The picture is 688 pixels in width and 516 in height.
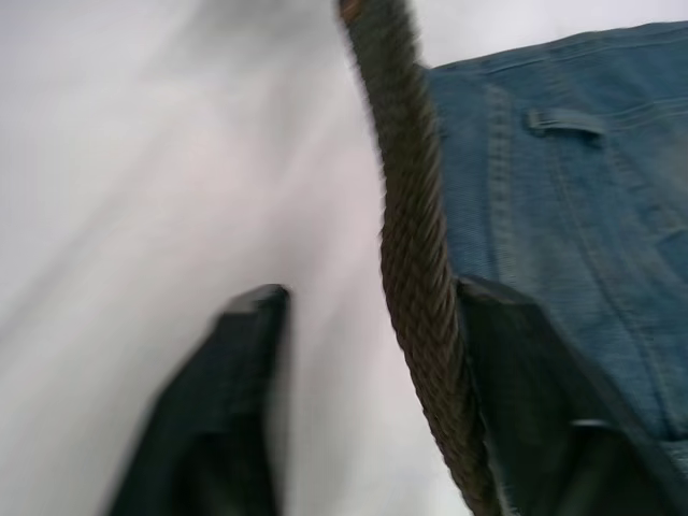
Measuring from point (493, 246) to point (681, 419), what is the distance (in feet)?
0.352

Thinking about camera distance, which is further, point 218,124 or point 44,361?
point 218,124

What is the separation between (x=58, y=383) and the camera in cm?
16.6

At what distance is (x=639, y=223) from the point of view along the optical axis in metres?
0.219

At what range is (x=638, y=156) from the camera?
239 millimetres

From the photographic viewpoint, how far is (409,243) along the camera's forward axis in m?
0.079

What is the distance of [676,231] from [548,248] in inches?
2.86

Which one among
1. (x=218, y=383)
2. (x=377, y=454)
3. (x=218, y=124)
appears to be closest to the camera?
(x=218, y=383)

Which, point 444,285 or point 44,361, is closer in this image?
point 444,285

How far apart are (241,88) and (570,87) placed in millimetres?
197

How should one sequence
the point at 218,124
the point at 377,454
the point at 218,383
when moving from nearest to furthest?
the point at 218,383
the point at 377,454
the point at 218,124

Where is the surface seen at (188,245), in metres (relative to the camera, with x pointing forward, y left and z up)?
(0.196, 0.069, 0.002)

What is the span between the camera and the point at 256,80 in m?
0.239

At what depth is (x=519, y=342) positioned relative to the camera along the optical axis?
0.064m

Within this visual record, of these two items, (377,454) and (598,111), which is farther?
(598,111)

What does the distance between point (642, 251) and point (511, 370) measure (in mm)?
196

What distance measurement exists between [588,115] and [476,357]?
0.779 feet

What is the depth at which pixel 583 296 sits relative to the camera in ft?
0.662

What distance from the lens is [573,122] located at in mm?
247

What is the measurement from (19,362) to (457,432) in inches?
6.86

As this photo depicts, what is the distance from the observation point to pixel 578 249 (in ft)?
0.695

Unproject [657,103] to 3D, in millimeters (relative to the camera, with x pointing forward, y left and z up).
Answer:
(263, -198, 90)

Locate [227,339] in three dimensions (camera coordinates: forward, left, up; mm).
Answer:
(69, 18, -15)
